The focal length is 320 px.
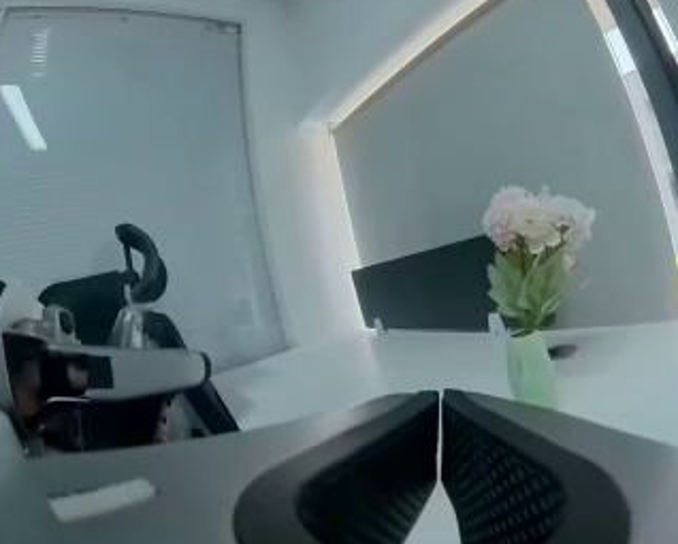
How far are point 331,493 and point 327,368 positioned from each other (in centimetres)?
92.0

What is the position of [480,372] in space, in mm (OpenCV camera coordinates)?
(253, 195, 553)

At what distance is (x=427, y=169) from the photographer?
1.047 m

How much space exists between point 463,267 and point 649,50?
2.460ft

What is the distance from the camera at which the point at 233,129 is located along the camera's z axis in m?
1.420

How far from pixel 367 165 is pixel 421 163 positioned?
338mm

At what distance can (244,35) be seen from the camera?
1.433 metres

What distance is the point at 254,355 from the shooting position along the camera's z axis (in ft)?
4.542

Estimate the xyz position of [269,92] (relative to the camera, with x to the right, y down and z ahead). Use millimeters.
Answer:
(-376, -842, 1477)

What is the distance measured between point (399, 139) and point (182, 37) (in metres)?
1.175

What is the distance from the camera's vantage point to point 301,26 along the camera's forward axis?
142.8 cm

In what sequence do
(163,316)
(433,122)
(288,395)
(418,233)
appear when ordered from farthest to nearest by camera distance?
(418,233) → (433,122) → (288,395) → (163,316)

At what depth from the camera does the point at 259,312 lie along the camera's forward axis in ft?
4.619

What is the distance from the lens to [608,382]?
0.329m

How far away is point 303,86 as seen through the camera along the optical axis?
1456 mm

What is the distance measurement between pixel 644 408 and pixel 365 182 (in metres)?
1.288

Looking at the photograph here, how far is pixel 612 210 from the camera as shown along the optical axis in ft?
1.768

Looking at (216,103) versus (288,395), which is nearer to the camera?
(288,395)

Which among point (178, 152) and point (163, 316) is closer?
point (163, 316)

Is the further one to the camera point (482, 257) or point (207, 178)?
point (207, 178)

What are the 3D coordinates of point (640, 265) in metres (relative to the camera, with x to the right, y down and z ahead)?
(0.654, 0.003, 0.505)

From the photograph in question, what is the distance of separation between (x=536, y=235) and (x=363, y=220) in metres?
1.193

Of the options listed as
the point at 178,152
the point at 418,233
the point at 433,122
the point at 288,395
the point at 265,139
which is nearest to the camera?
the point at 288,395
